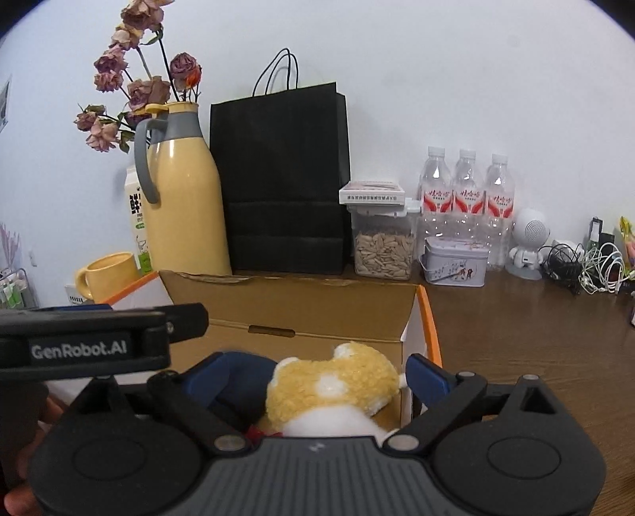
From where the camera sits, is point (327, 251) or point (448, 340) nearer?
point (448, 340)

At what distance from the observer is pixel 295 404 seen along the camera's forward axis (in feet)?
0.563

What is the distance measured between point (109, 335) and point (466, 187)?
54.7cm

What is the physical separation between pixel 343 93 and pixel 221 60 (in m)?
0.303

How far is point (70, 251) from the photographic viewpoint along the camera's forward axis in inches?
34.22

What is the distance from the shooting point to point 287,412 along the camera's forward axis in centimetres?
17.0

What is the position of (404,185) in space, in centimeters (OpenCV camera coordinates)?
(16.9, -19.7, 53.6)

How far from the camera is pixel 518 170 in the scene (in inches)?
18.01

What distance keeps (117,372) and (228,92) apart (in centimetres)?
65.4

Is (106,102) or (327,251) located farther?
(106,102)

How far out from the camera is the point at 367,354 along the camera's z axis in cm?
21.3

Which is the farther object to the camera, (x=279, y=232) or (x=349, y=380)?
(x=279, y=232)

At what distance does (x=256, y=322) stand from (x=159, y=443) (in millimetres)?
298

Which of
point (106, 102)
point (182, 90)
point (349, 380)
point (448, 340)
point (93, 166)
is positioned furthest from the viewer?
point (93, 166)

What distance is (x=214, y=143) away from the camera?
48.9 cm

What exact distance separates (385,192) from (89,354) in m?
0.405

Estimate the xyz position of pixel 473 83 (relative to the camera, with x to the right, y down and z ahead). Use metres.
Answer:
(0.301, -0.395, 0.411)

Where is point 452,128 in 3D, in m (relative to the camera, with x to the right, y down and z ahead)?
(0.257, -0.303, 0.465)

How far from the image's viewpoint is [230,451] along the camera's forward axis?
0.174ft

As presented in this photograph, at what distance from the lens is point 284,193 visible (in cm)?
48.7

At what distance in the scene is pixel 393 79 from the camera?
452 mm

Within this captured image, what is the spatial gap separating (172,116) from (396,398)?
47.4 cm

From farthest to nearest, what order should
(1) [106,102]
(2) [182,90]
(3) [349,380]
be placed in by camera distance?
(1) [106,102] > (2) [182,90] > (3) [349,380]
